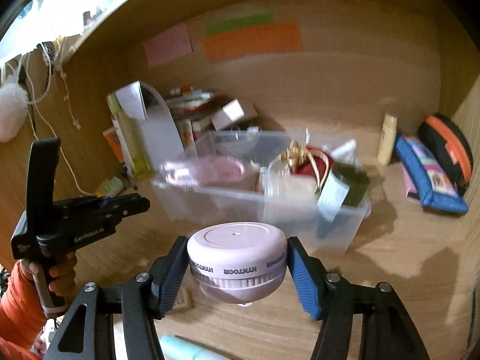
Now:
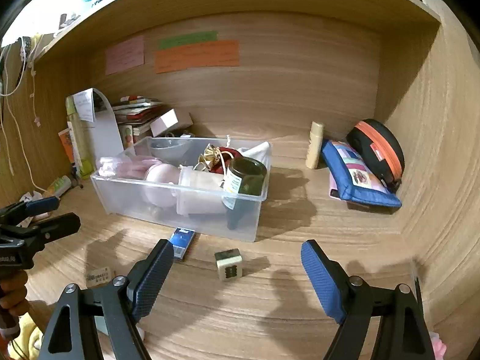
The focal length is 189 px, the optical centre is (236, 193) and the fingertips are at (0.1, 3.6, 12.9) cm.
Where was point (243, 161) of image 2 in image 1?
[344, 168]
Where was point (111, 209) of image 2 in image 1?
[176, 215]
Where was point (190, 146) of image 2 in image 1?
[260, 140]
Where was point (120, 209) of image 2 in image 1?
[187, 216]
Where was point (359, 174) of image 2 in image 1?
[436, 177]
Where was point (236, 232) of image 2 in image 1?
[326, 242]
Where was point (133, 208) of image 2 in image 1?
[204, 215]
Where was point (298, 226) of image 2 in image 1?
[383, 233]
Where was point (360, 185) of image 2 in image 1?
[438, 189]
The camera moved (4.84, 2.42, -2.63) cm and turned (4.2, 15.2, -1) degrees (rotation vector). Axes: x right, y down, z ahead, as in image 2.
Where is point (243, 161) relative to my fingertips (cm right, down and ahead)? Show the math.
Same point in image 1: (344, 168)
Lens distortion: too large to triangulate
Depth: about 20.3 cm
Right of the camera = (x - centre x) * depth / focal length = (243 - 236) * 20.3 / 189 = 0.8 cm
Down from the camera = (y - centre y) * depth / focal length = (161 - 193) * 20.3 / 189 = -3.4 cm
From the fingertips = (right, down, depth) - fingertips = (0.8, -3.4, 20.3) - (0.1, 3.6, 12.9) = (0.7, -7.0, 7.4) cm
Is that point where the fingertips would close? no
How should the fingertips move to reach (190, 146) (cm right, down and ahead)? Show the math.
Same point in image 1: (260, 140)
Lens distortion: too large to triangulate
Depth: about 34.2 cm
Right of the camera: about -8.6 cm
Down from the camera: about -8.9 cm
From the fingertips = (right, down, depth) - fingertips = (-8.6, -8.9, 34.2) - (0.1, 3.6, 12.9) = (-8.7, -12.5, 21.3) cm
Is that point where the fingertips would close? no
